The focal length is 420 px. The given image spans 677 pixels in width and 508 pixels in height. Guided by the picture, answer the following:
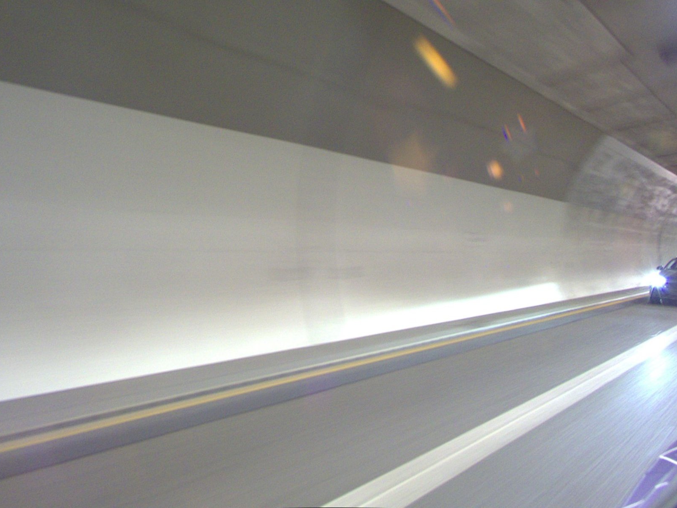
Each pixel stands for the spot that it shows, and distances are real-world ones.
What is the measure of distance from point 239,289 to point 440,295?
458 cm

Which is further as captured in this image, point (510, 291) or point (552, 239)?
point (552, 239)

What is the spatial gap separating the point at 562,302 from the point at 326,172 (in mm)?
8511

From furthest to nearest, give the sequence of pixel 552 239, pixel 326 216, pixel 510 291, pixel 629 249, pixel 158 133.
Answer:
pixel 629 249 → pixel 552 239 → pixel 510 291 → pixel 326 216 → pixel 158 133

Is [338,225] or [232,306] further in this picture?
[338,225]

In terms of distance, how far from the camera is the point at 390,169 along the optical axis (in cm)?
774

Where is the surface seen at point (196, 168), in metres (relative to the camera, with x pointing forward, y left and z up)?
(5.43, 1.85, 1.07)

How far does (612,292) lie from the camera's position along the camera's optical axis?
48.5 ft

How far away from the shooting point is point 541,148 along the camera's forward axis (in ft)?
35.3

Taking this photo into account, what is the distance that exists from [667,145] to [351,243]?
13.6 m

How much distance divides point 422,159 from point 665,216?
19.7 metres

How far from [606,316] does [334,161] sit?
25.0 feet

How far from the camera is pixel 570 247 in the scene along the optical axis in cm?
1372

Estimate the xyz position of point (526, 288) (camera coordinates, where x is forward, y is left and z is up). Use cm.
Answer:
(1122, -498, -89)

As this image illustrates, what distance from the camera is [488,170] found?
32.0 feet

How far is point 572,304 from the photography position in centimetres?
1147

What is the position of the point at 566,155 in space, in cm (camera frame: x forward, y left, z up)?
(1179, -639, 266)

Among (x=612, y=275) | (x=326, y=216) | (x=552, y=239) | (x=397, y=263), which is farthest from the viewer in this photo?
(x=612, y=275)

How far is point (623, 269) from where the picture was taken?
56.3 feet

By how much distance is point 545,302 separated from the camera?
1157 cm

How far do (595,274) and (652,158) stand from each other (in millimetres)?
4903

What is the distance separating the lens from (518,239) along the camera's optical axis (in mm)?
11364

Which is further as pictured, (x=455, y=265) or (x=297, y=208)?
(x=455, y=265)
